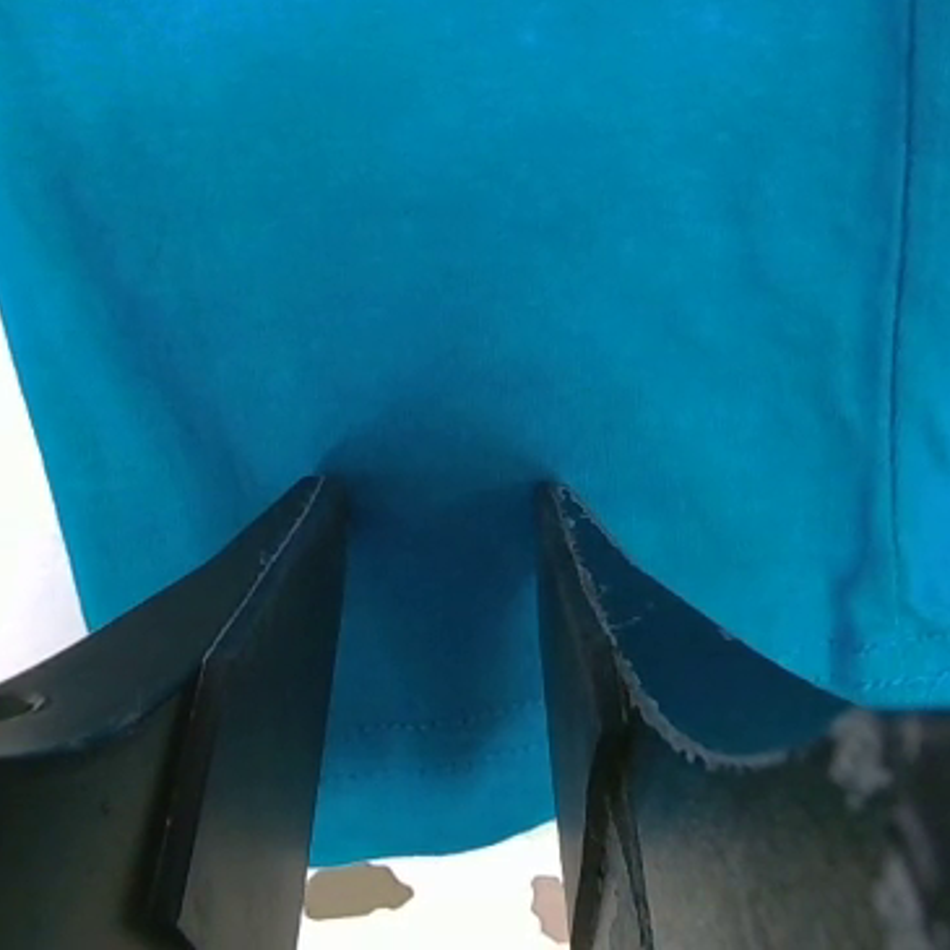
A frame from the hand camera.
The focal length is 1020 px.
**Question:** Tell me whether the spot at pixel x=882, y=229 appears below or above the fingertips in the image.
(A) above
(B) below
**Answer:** (A) above

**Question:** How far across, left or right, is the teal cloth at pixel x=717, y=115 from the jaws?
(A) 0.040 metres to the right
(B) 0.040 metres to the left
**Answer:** (A) 0.040 metres to the right

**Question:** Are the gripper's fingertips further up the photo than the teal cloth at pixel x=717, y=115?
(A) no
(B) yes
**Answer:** (A) no

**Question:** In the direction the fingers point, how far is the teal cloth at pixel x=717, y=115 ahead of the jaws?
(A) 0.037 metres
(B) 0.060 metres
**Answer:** (A) 0.037 metres

